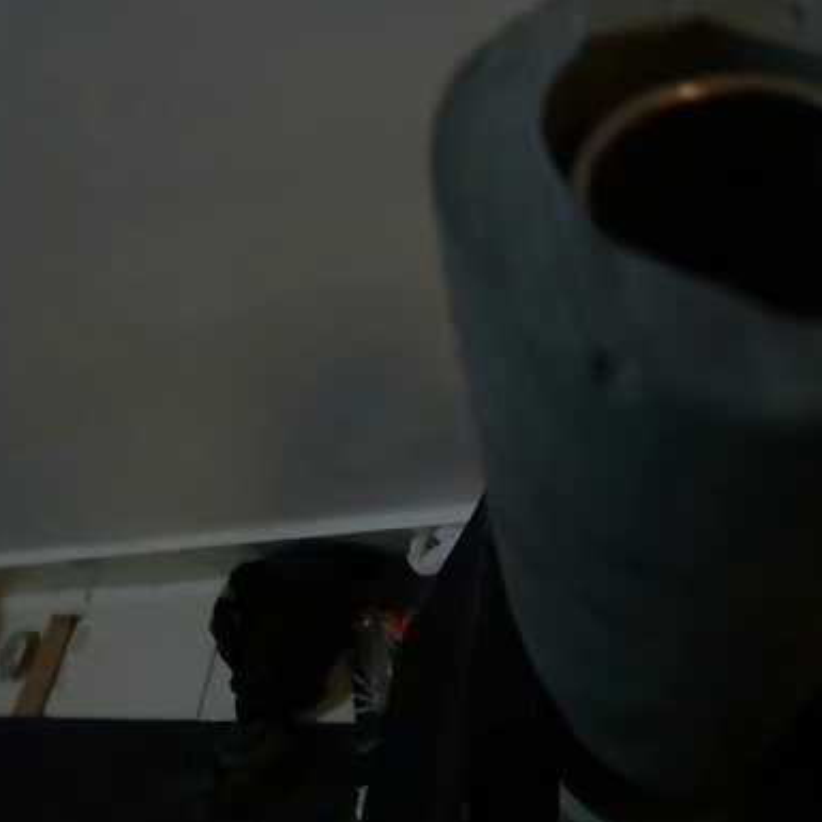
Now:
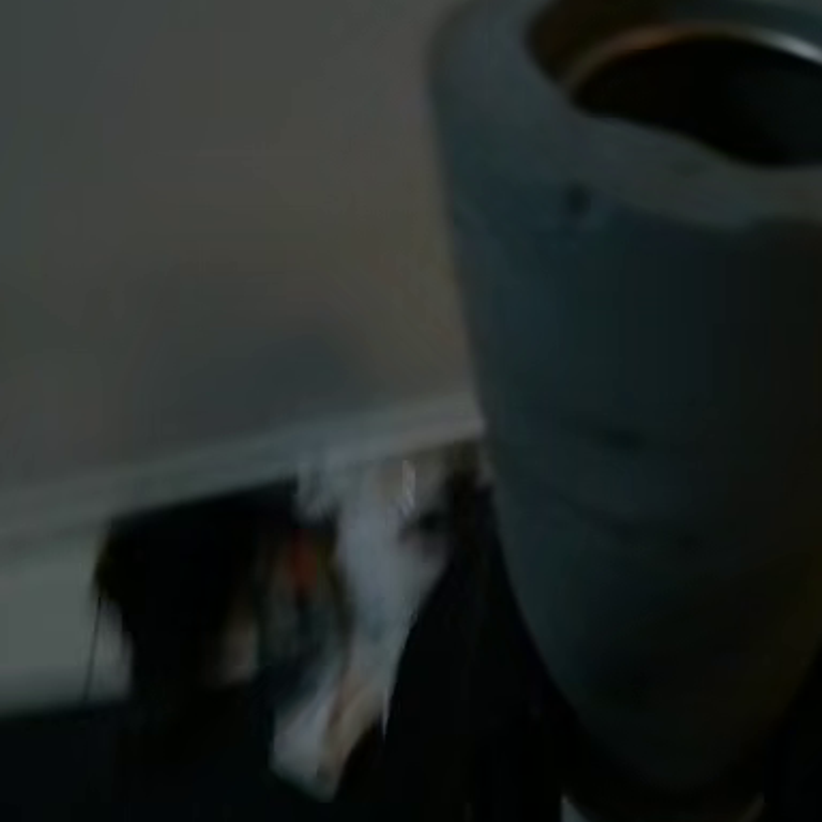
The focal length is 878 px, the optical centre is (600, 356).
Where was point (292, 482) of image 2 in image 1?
[408, 535]
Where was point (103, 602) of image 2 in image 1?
[221, 637]
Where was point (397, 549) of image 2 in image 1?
hidden
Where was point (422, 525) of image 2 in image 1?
hidden
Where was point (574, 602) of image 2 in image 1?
on the gripper
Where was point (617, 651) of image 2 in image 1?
on the gripper
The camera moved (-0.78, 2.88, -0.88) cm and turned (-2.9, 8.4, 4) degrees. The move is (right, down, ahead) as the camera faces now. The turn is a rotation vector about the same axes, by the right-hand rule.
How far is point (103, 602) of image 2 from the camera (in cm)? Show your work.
In image 1: (221, 637)
Lens distortion: small
Corrected for the turn = (221, 637) rotated by (2.9, -8.4, -4) degrees = (86, 640)
Parallax in y = 640 - 602 = 38 px
Pixels from centre = 640 - 356 = 284 px
Depth = (focal length × move down - pixels from centre × move ahead) / parallax = (878 × 2.88 - 284 × (-0.88)) / 38 = (2528.64 - (-249.92)) / 38 = 2778.56 / 38 = 73.1 cm
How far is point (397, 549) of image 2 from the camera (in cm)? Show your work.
In image 1: hidden, so can't triangulate
Depth ≈ 69.9 cm
